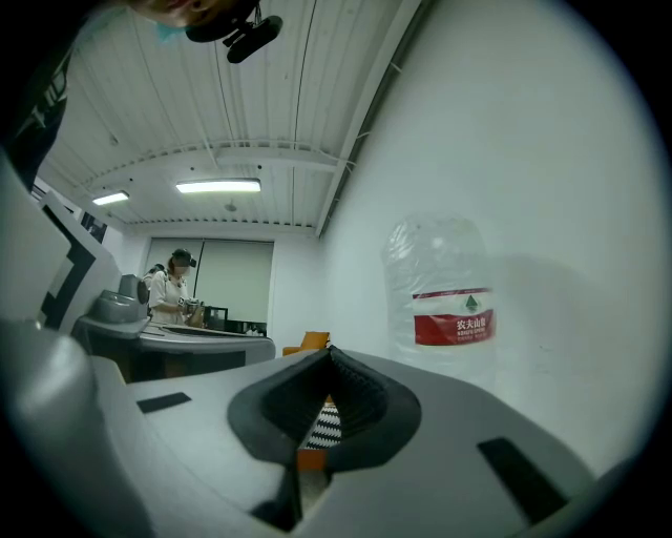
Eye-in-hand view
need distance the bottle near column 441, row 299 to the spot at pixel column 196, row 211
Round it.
It's about 411 centimetres.
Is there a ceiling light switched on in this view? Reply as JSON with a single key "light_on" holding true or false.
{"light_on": true}
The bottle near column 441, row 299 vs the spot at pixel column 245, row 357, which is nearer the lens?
The spot at pixel column 245, row 357 is closest.
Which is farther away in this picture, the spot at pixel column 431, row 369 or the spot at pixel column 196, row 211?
The spot at pixel column 196, row 211, it's more distant.
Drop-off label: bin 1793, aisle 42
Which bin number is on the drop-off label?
Bin 1793
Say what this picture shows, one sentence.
A fisheye view past a dark gripper in a white room, with a clear plastic bottle with a red and white label on the right and a person standing in the background.
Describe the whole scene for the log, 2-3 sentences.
The camera looks over a pale surface in a white room with a ribbed ceiling and lit ceiling lights, with dark gripper jaws at the bottom centre. A clear plastic bottle with a red and white label stands by the wall on the right. In the left background, a person in light clothing with dark gear on their head stands at another work surface, and something orange is visible near the far wall.
